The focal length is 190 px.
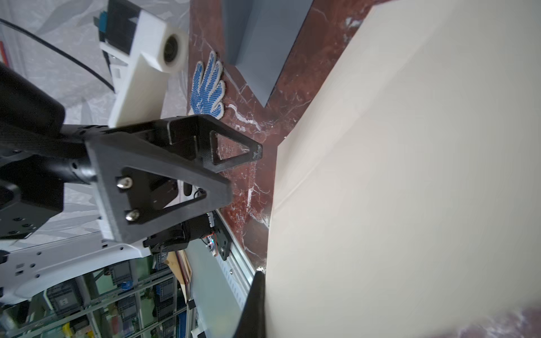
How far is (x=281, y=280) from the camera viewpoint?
27.5 centimetres

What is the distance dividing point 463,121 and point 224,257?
17.58 inches

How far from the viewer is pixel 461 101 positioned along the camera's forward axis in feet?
0.38

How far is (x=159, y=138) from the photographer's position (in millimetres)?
174

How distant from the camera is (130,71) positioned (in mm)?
138

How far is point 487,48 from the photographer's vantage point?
108 mm

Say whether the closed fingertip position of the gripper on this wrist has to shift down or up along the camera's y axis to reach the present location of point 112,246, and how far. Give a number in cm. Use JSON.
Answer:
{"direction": "down", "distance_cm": 7.9}

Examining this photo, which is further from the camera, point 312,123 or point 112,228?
point 312,123

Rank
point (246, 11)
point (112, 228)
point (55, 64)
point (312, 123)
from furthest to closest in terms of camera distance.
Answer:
point (55, 64)
point (246, 11)
point (312, 123)
point (112, 228)

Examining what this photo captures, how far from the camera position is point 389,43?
14.7 centimetres

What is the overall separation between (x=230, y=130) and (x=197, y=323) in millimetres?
866

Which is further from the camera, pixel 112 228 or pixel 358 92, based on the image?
pixel 358 92

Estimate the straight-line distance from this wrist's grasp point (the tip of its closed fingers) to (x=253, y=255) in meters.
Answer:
0.28

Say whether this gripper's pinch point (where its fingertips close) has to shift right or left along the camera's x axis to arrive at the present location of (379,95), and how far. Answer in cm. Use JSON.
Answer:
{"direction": "right", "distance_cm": 9.3}

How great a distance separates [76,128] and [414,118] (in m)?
0.28

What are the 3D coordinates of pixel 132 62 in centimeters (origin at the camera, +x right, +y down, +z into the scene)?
(-9.5, -7.2, 13.7)

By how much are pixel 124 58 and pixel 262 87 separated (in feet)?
0.58

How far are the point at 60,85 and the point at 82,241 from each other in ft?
1.21

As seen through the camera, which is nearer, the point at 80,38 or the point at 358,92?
the point at 358,92

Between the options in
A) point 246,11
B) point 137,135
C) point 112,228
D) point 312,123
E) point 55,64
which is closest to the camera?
point 112,228

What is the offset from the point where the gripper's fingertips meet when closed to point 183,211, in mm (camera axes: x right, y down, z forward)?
(-54, -25, 30)

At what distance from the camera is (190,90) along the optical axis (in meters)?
0.54

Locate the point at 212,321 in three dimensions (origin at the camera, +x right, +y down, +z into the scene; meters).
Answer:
(-0.166, 0.449, 0.603)

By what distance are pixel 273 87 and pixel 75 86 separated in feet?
1.74

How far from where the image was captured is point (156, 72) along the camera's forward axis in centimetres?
15.6

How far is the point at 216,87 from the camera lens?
15.58 inches

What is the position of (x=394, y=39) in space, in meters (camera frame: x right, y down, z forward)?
(0.099, -0.093, 0.144)
